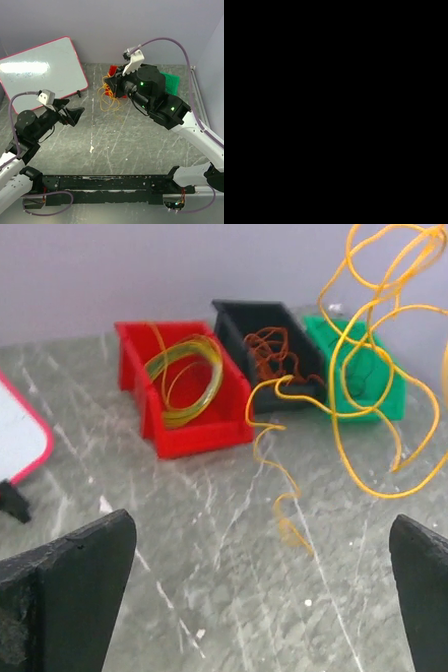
- Report the distance the red bin seen at (195, 432) lies ahead of the fingertips along the gripper's heading. Give it in centimetres.
- 26.4 cm
- For alignment with the red bin seen at (195, 432), would you move the gripper left or right?
- Left
